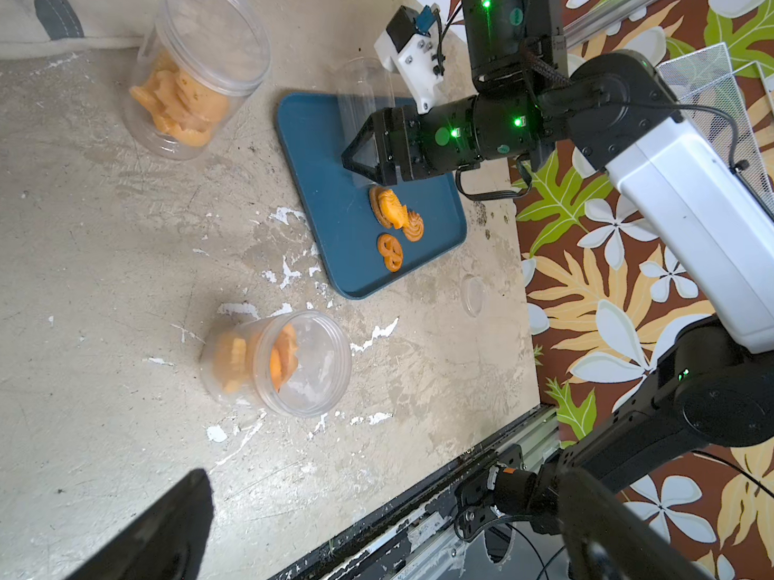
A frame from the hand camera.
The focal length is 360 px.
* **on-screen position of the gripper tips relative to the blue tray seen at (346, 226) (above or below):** below
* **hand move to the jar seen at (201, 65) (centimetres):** left 10.8, up 10.5, forward 17.7
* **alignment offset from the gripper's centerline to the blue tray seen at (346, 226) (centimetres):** left 4.9, down 3.6
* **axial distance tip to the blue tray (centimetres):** 34.5
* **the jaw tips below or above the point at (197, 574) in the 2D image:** above
